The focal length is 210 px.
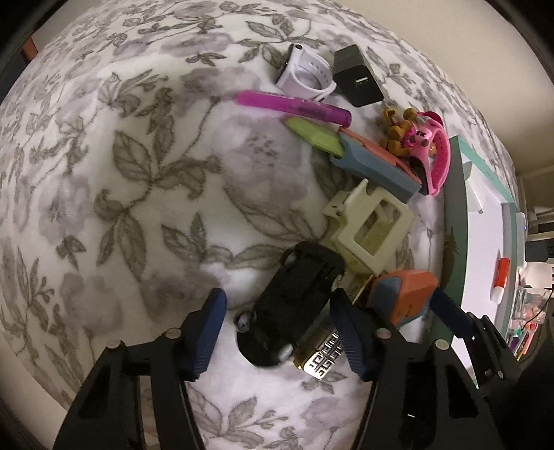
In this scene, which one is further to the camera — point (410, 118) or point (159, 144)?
point (410, 118)

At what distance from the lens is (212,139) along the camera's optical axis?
12.8 centimetres

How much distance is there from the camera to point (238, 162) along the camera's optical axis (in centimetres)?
13.0

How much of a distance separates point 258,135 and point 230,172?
34 mm

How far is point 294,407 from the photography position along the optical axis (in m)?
0.12

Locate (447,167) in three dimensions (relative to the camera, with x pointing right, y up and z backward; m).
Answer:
(0.156, 0.065, -0.140)

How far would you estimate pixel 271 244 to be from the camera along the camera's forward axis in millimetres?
130

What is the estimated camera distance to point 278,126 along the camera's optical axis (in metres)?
0.14

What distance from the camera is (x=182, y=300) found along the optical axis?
11.6cm

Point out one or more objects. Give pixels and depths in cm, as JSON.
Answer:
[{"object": "car", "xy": [297, 301], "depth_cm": 10.7}]

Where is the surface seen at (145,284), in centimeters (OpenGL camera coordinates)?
(-8.1, -2.9, -11.2)

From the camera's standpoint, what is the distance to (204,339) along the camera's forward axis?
8.0cm

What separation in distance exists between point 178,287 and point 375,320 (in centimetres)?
11.2

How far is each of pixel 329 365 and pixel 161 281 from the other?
117 millimetres

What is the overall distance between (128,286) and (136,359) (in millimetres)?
66

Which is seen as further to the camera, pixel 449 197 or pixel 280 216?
pixel 449 197

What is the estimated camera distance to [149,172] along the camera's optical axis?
0.12 meters

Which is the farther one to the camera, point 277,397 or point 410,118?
point 410,118
